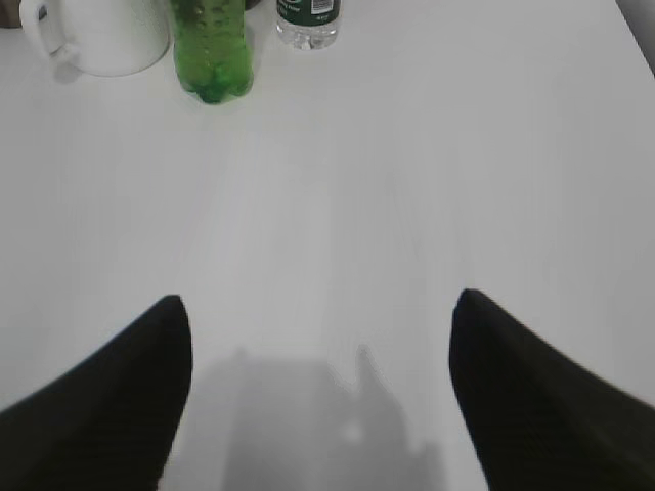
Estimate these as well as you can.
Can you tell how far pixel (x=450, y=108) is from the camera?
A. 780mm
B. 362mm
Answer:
B
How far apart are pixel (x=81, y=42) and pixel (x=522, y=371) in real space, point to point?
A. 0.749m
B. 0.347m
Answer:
B
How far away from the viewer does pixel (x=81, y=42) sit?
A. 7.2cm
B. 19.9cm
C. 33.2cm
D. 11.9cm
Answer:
C
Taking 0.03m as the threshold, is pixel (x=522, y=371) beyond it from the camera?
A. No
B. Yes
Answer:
B
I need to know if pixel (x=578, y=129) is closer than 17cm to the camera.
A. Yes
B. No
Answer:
B
